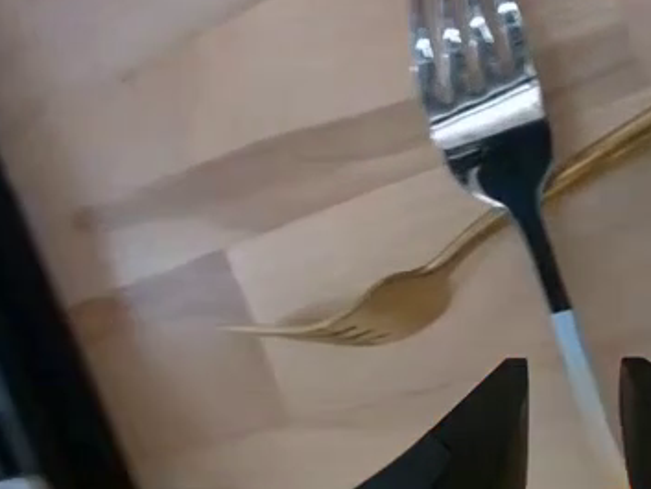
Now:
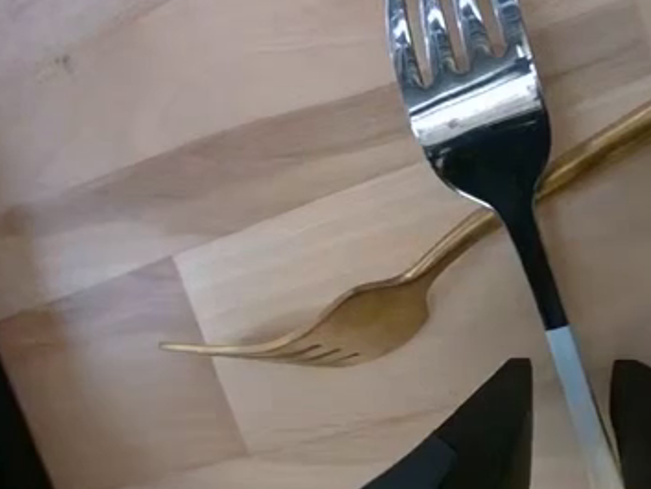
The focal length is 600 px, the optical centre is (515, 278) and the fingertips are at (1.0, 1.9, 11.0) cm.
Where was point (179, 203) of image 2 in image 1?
[229, 202]
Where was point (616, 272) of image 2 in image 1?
[616, 262]
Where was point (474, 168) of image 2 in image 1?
[487, 172]
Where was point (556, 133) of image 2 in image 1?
[557, 142]
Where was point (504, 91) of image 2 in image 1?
[512, 104]
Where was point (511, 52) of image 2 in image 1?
[519, 70]
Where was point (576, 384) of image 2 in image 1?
[577, 357]
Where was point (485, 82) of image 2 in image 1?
[496, 95]
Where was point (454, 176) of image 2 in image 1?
[469, 179]
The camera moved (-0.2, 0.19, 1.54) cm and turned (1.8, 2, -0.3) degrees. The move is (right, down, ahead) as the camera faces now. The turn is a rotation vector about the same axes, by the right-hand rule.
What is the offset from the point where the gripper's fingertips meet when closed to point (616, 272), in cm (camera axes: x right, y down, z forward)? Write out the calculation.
In image 1: (616, 262)
Lens distortion: small
Without the rotation = (616, 262) rotated by (-1.8, -2, 0.3) degrees = (595, 281)
Parallax in x = 595 - 616 = -21 px
Pixels from centre = 595 - 515 = 80 px
Depth = (focal length * move right - pixels from centre * move ahead) / parallax = (600 * (-0.2) - 80 * 1.54) / (-21) = (-120 - 123.2) / (-21) = -243.2 / (-21) = 11.6 cm
Right of the camera = (x - centre x) * depth / focal length = (616 - 515) * 11.6 / 600 = 2.0 cm
Down from the camera = (y - centre y) * depth / focal length = (272 - 278) * 11.6 / 600 = -0.1 cm
Offset = (right, down, depth) - fingertips = (2.0, -0.1, 11.6) - (1.0, 1.9, 11.0) = (1.0, -2.0, 0.6) cm
Would the fingertips close on that exact spot? maybe
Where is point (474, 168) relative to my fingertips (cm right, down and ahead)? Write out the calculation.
In image 1: (487, 172)
Lens distortion: small
Without the rotation = (487, 172) rotated by (-1.8, -2, 0.3) degrees = (467, 191)
Parallax in y = 191 - 168 = 23 px
Pixels from centre = 191 - 278 = -87 px
Depth = (focal length * move down - pixels from centre * move ahead) / parallax = (600 * 0.19 - (-87) * 1.54) / 23 = (114 - (-133.98)) / 23 = 247.98 / 23 = 10.8 cm
Right of the camera = (x - centre x) * depth / focal length = (474 - 515) * 10.8 / 600 = -0.7 cm
Down from the camera = (y - centre y) * depth / focal length = (168 - 278) * 10.8 / 600 = -2.0 cm
Offset = (right, down, depth) - fingertips = (-0.7, -2.0, 10.8) - (1.0, 1.9, 11.0) = (-1.7, -3.9, -0.2) cm
Would the fingertips close on that exact spot? no
